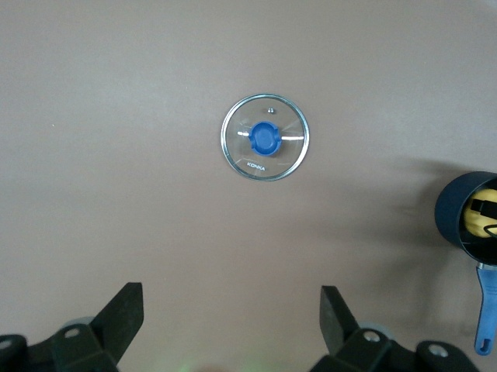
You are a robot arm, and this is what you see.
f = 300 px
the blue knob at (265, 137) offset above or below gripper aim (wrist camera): Up 122 mm.
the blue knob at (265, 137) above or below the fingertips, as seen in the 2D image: Above.
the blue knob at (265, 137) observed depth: 545 mm.
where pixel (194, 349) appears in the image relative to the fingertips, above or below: Below.
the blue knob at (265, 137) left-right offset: Right 35 mm.
